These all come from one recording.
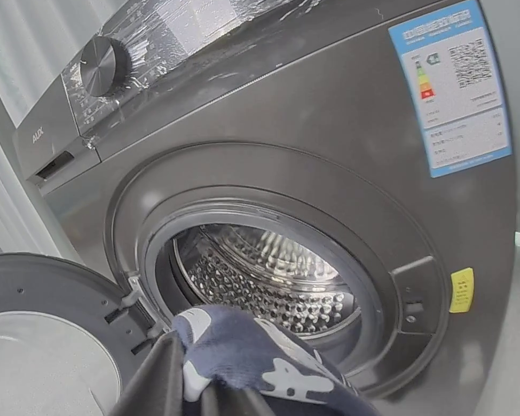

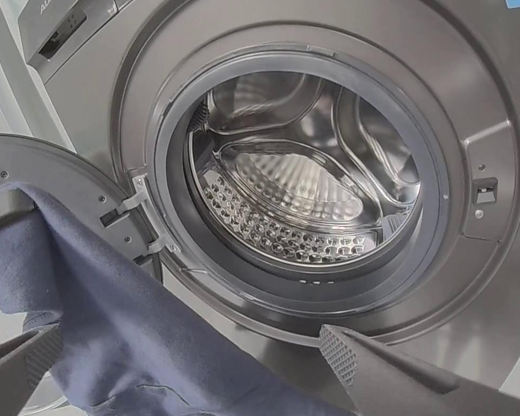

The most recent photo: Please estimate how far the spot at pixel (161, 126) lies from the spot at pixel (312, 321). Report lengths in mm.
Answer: 317 millimetres
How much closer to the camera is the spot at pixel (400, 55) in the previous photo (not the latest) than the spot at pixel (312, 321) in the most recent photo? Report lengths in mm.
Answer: 208 millimetres
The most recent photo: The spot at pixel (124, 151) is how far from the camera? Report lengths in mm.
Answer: 339 millimetres
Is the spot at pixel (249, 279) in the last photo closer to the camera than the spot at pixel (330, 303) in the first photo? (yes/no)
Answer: yes
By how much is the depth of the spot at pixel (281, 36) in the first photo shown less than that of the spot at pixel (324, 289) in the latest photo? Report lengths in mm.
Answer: 198 millimetres
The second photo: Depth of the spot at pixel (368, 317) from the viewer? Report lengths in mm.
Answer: 332 millimetres
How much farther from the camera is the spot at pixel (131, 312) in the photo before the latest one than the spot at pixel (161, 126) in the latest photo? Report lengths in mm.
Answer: 115 millimetres
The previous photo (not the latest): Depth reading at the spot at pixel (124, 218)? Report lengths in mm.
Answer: 346 millimetres
